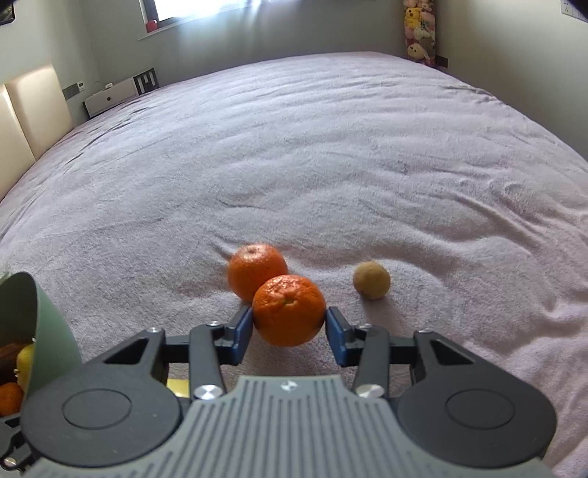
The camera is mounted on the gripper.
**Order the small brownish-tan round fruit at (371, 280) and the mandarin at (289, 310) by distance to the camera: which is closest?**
The mandarin

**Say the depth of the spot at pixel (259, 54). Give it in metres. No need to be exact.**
~1.68 metres

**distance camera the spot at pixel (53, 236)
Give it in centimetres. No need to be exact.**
~36 centimetres

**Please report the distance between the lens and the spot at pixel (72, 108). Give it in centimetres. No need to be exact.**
~128 centimetres

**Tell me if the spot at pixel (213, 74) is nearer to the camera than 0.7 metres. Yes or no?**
No

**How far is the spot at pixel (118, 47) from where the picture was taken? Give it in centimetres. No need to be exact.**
~143 centimetres

